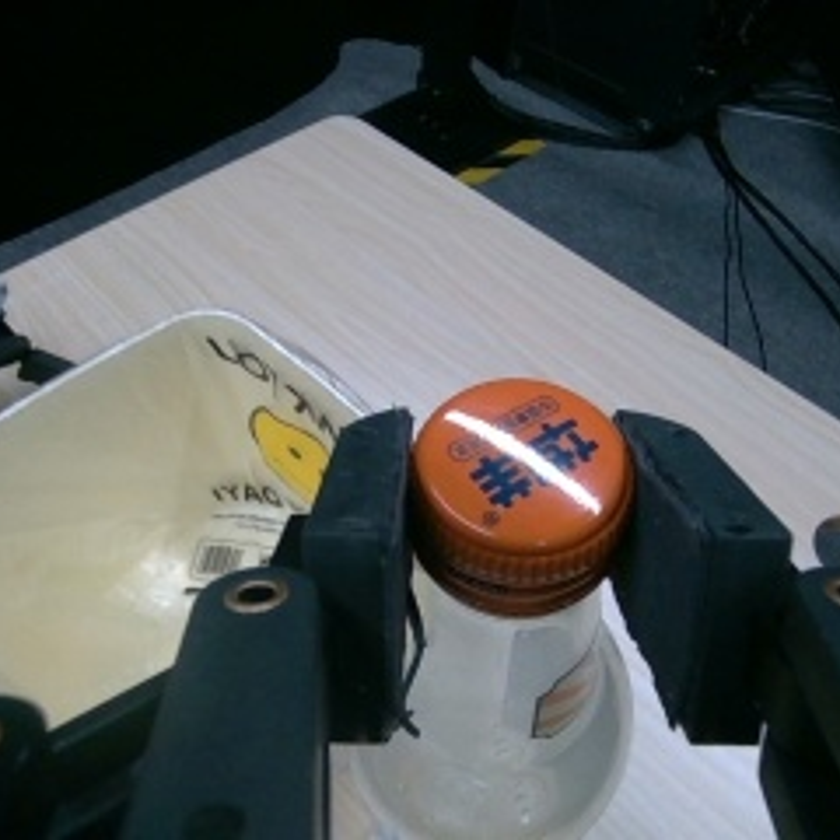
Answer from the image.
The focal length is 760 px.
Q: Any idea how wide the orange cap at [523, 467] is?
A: 0.024 meters.
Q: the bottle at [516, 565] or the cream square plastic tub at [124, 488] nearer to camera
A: The bottle.
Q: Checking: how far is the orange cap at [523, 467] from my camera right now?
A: 0.090 meters.
